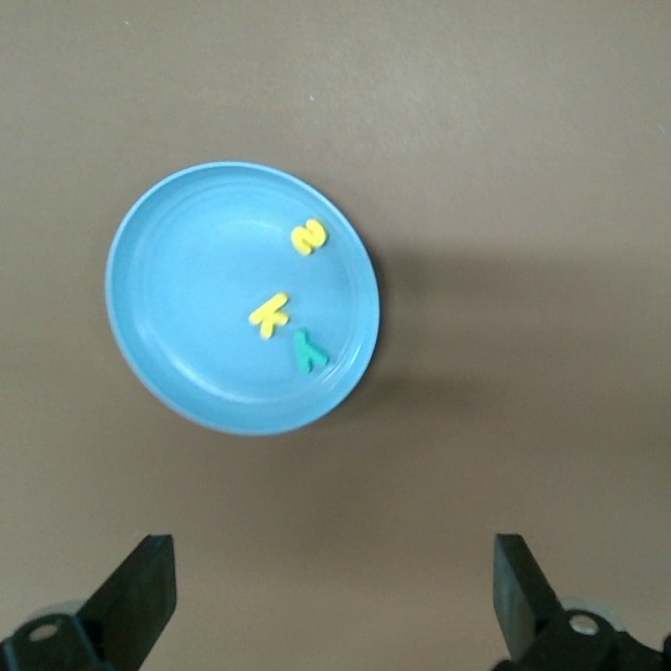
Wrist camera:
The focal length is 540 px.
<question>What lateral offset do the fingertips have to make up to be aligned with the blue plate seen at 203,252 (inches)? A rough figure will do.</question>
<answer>Left by 4 in</answer>
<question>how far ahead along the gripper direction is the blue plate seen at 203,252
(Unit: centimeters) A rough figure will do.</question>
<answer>About 24 cm</answer>
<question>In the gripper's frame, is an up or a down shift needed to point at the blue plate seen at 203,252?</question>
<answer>Up</answer>
